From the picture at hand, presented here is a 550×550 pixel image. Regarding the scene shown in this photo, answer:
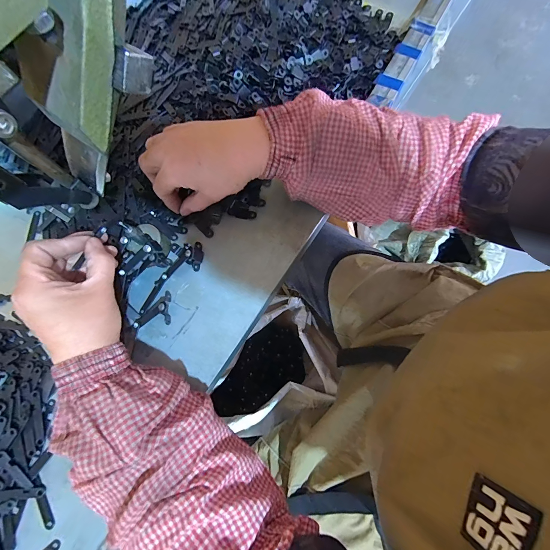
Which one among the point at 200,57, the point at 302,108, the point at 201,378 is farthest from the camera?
the point at 200,57

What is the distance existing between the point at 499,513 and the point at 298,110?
32.1cm

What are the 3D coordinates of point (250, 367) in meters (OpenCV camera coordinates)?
(-0.072, 0.266, 0.855)

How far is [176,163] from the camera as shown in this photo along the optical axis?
0.265 meters

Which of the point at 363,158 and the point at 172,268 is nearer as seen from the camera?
the point at 363,158

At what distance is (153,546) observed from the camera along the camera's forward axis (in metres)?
0.216

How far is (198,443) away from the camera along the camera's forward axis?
24.8 centimetres

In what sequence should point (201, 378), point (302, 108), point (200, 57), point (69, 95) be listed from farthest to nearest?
point (200, 57)
point (201, 378)
point (302, 108)
point (69, 95)

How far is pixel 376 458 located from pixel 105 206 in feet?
1.367

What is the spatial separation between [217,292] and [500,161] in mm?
293

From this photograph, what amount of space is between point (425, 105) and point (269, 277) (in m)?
1.565

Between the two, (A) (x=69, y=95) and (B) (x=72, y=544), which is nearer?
(A) (x=69, y=95)

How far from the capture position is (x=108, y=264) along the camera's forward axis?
266 millimetres

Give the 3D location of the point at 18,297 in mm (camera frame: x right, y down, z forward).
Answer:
(-195, 17, 225)

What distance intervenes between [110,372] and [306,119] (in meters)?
0.275

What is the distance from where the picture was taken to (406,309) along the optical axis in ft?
1.556

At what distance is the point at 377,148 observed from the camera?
0.282 metres

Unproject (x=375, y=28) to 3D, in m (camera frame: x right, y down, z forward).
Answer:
(0.139, -0.341, 0.409)

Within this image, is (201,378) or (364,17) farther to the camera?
(364,17)

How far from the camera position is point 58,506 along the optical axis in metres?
0.283

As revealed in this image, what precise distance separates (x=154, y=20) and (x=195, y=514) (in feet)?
1.899

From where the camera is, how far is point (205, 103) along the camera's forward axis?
1.189ft

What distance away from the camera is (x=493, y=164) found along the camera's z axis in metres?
0.258
